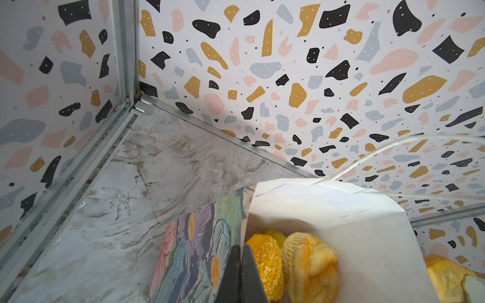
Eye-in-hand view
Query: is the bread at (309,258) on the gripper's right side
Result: Yes
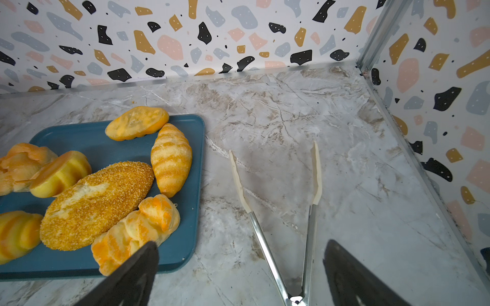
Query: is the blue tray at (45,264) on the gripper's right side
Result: No
